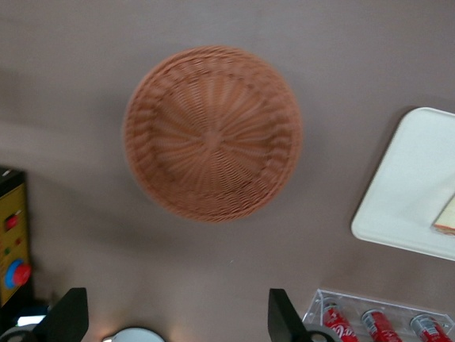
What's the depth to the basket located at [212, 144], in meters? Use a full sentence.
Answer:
From where the picture was taken, the basket located at [212, 144] is about 0.553 m away.
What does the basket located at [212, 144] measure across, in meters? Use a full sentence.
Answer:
The breadth of the basket located at [212, 144] is about 0.290 m.
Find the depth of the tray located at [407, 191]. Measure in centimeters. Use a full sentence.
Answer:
The range from the camera to the tray located at [407, 191] is 57.6 cm.
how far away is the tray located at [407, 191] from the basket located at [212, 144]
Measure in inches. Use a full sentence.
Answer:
As the crow flies, the basket located at [212, 144] to the tray located at [407, 191] is 14.9 in.
